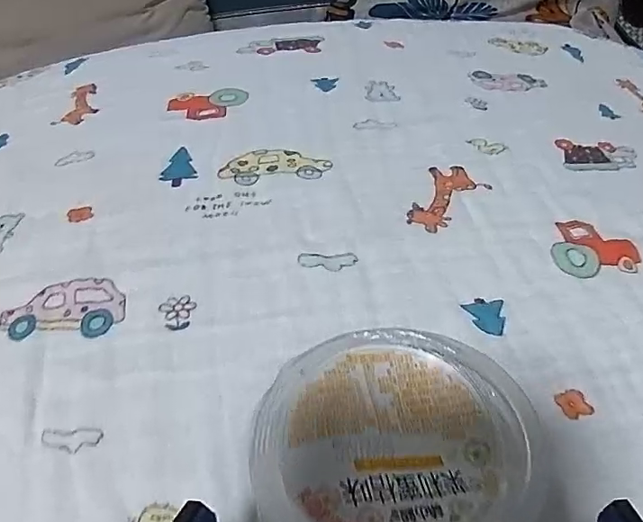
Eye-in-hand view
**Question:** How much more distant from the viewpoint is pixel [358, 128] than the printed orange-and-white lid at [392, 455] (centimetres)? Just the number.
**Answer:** 16.2

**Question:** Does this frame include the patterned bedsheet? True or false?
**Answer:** true

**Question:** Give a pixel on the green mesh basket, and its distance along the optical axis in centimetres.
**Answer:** not in frame

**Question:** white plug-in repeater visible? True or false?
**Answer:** false

